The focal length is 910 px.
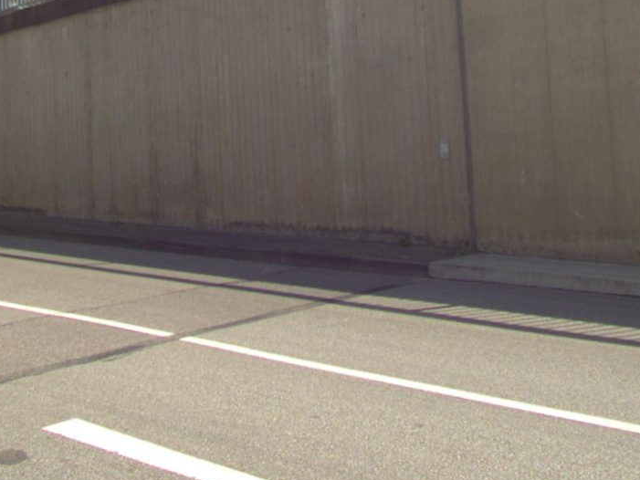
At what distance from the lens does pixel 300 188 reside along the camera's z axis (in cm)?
1211

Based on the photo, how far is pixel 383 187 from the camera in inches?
443

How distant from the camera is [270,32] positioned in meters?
12.2

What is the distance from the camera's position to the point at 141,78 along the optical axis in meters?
13.9

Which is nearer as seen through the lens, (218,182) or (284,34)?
(284,34)

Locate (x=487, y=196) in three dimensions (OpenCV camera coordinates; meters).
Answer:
(1.89, -0.50, 10.44)

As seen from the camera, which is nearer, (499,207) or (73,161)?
(499,207)

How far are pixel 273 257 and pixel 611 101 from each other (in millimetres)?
4199

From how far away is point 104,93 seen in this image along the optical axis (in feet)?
47.6

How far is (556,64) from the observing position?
982cm

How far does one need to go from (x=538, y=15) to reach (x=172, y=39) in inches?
230

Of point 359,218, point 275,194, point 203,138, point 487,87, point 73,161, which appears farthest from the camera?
point 73,161

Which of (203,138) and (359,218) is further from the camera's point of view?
(203,138)

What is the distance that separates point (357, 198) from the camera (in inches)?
454

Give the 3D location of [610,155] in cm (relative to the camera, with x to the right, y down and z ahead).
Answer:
(299, -86, 957)

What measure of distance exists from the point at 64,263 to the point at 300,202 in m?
3.13

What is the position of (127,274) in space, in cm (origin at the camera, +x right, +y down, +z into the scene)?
(-213, 36, 1005)

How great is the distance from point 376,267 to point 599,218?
2.38 meters

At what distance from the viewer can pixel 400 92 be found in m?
11.0

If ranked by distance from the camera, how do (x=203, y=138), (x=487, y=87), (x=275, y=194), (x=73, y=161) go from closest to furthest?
1. (x=487, y=87)
2. (x=275, y=194)
3. (x=203, y=138)
4. (x=73, y=161)

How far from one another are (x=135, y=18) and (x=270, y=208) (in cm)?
399

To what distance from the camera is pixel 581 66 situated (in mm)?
9678

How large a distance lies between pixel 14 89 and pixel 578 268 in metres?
11.0
